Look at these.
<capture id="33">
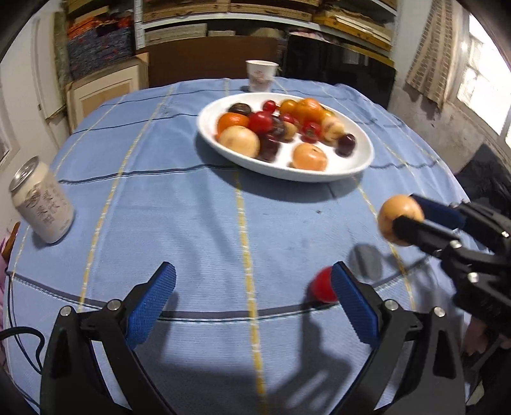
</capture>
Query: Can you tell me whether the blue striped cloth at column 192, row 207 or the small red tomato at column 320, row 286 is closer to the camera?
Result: the small red tomato
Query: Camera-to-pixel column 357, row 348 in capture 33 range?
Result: 11.2 cm
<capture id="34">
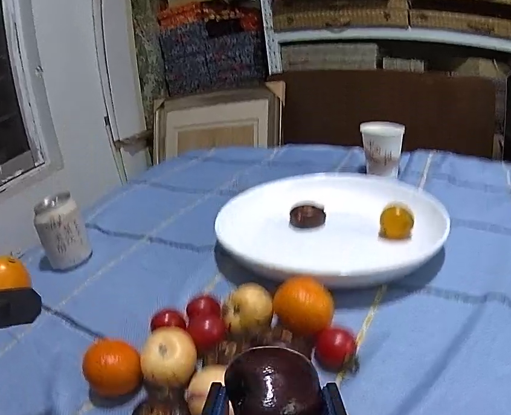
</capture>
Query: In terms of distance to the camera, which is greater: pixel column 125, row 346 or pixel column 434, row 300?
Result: pixel column 434, row 300
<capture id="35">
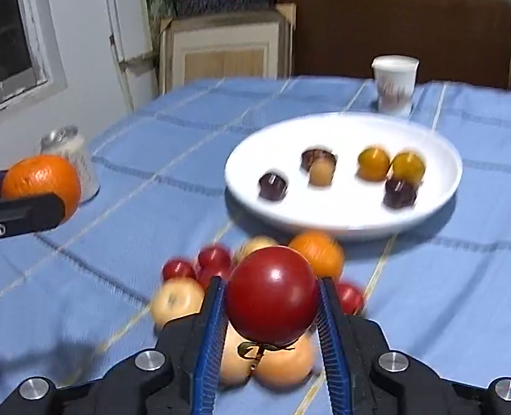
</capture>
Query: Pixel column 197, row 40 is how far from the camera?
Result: 157.8 cm
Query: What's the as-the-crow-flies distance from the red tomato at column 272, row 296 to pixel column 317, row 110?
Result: 57.1 cm
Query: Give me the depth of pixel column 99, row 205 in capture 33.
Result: 18.2 cm
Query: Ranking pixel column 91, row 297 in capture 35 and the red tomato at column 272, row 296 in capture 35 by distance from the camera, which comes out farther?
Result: pixel column 91, row 297 in capture 35
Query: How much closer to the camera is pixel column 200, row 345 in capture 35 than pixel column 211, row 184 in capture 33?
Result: 12.3 cm
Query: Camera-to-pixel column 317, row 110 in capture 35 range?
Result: 63.8 cm
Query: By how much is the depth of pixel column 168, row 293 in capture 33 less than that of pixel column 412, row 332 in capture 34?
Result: 16.5 cm
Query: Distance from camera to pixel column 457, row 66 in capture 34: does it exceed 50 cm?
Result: yes
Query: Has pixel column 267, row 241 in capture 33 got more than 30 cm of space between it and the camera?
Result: no
